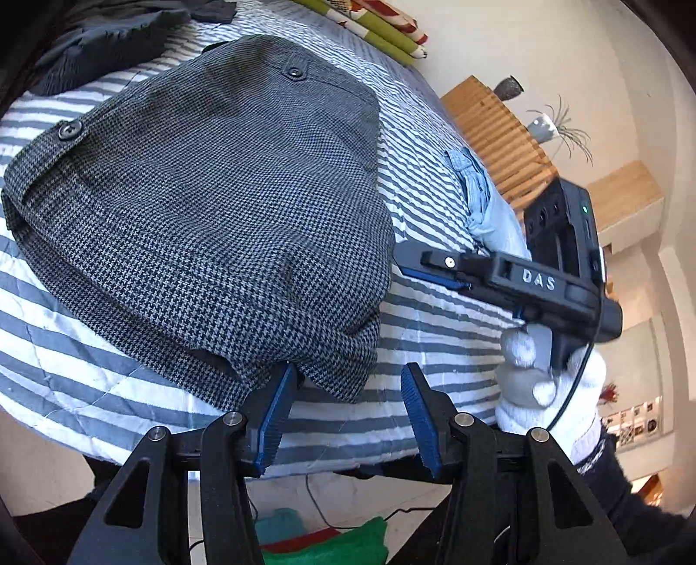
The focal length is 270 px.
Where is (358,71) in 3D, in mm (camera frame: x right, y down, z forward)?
(16, -467, 401)

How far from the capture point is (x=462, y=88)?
1.173 metres

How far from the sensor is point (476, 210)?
43.1 centimetres

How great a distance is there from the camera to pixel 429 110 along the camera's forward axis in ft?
2.003

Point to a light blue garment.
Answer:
(483, 204)

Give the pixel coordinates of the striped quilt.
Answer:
[78,374]

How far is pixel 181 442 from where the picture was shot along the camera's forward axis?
6.4cm

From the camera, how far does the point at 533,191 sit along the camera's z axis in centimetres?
80.6

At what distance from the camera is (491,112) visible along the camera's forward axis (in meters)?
0.997

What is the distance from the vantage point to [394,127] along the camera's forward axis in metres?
0.352

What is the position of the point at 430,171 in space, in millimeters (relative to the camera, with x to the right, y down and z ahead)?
(127, -199, 372)

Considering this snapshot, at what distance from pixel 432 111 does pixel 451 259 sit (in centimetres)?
74.5

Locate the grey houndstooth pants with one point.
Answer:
[209, 209]

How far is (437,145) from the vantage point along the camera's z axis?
46.1cm
